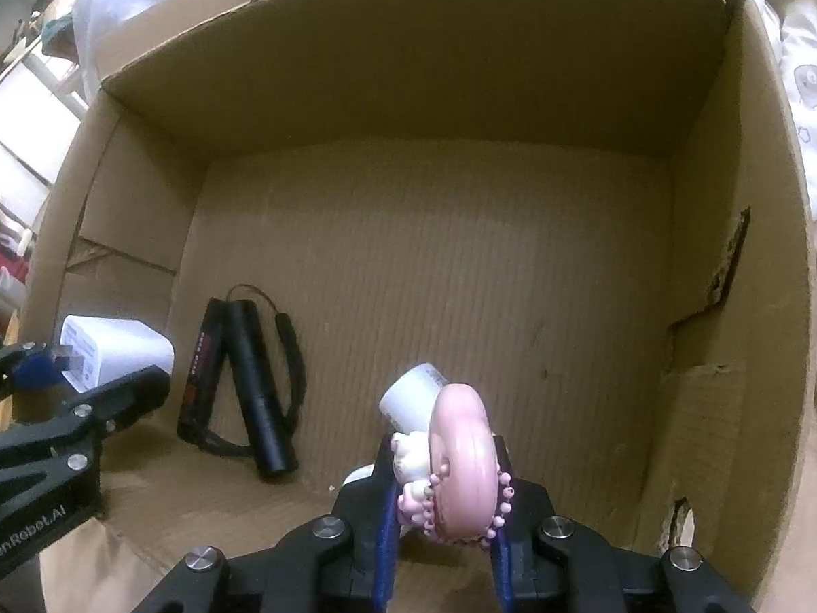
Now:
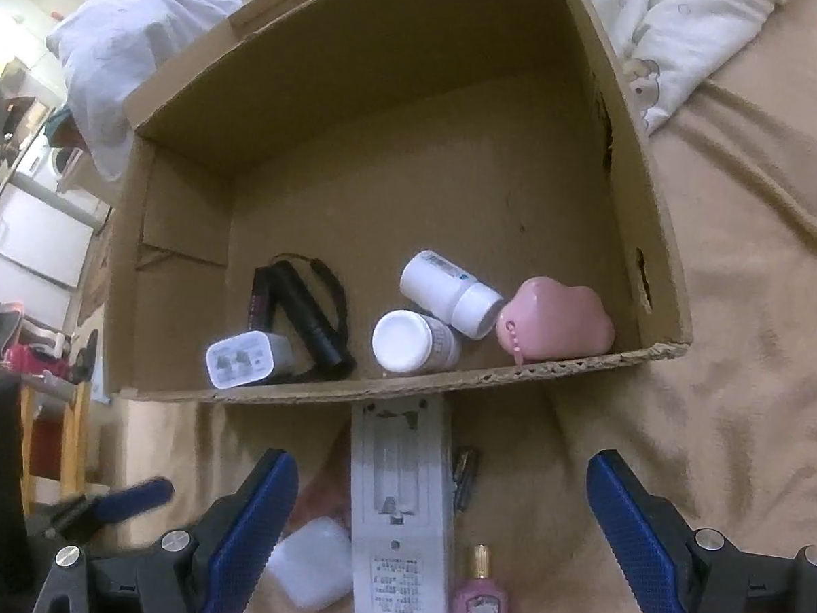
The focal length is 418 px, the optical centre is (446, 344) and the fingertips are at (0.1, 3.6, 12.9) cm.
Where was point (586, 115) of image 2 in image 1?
[672, 243]
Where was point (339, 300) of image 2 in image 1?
[296, 379]
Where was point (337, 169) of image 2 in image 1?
[333, 199]
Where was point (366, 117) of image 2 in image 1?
[388, 139]
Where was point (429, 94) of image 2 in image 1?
[477, 136]
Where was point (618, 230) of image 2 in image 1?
[664, 422]
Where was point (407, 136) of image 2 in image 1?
[432, 187]
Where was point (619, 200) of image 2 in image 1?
[697, 392]
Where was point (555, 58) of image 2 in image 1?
[655, 148]
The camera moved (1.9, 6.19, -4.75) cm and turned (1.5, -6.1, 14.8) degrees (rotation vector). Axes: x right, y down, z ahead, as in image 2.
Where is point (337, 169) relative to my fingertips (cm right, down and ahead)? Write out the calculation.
Match in image 1: (333, 199)
Lens distortion: too large to triangulate
Depth ≈ 25.1 cm
Right of the camera ≈ -7.2 cm
Down from the camera ≈ -11.5 cm
Offset = (right, down, depth) − fingertips = (-7.2, -11.5, 25.1) − (0.1, 3.6, 12.9) = (-7.3, -15.1, 12.2) cm
Between the fingers? no
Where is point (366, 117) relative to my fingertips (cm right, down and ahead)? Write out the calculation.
Match in image 1: (388, 139)
Lens distortion: too large to triangulate
Depth ≈ 24.5 cm
Right of the camera ≈ -5.3 cm
Down from the camera ≈ -15.1 cm
Offset = (right, down, depth) − fingertips = (-5.3, -15.1, 24.5) − (0.1, 3.6, 12.9) = (-5.4, -18.7, 11.6) cm
Between the fingers? no
